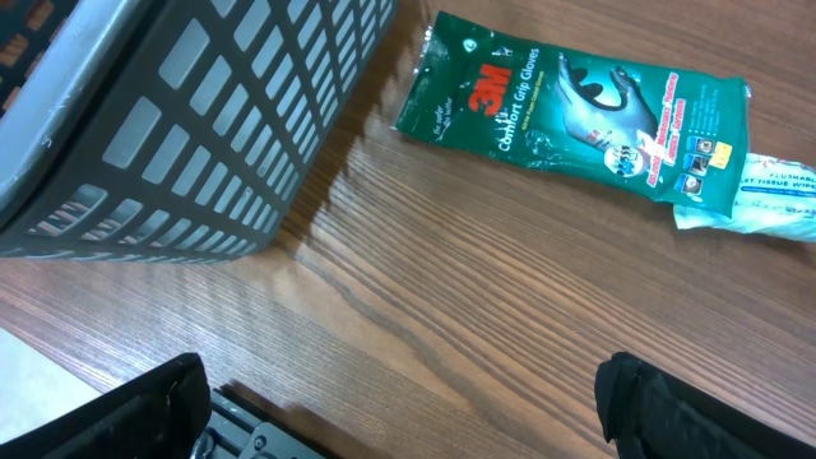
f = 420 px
Question: Along the gripper's forward direction, how far do the fingertips have left to the green packet at (633, 125)? Answer in a sentence.
Answer: The along-axis distance from the fingertips to the green packet at (633, 125) works out to 29.9 centimetres.

Question: What advance is still needed to bring the fingertips level with the grey slatted basket at (171, 179)? Answer in a sentence.
Answer: To be level with the grey slatted basket at (171, 179), the gripper must still advance 10.8 centimetres.

Question: Where does the green packet at (633, 125) sit, left or right, with respect to the gripper? Answer in a sentence.
Answer: The side of the gripper that the green packet at (633, 125) is on is the right.

Question: In the wrist camera image, does the gripper need to move up or down to point straight at the grey slatted basket at (171, 179)? Answer in a sentence.
Answer: In image space, the end effector points at the grey slatted basket at (171, 179) after moving up.

Question: With respect to the gripper, is the grey slatted basket at (171, 179) located on the left or on the right? Answer in a sentence.
Answer: In this image, the grey slatted basket at (171, 179) sits on the gripper's left.

